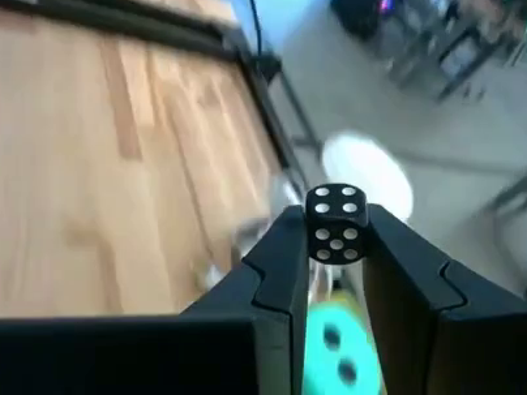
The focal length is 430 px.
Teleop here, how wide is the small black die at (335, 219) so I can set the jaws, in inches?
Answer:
0.5 in
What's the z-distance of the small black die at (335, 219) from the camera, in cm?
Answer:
9.7 cm
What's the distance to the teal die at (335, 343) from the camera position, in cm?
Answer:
34.3 cm
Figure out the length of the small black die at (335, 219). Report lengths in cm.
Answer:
1.9 cm
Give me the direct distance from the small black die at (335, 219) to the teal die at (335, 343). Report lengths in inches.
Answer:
11.1 in
